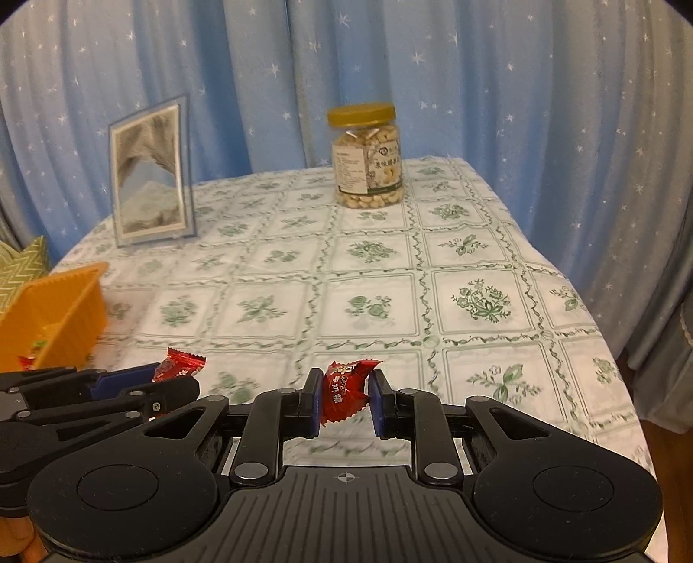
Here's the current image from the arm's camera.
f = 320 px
For the spot at pixel (221, 234) versus the spot at pixel (504, 69), closer to the camera is the spot at pixel (221, 234).
The distance between the camera and the spot at pixel (409, 71) comes out to 52.3 centimetres.
The distance of the spot at pixel (221, 234) from the spot at pixel (504, 69) is about 67.8 centimetres.
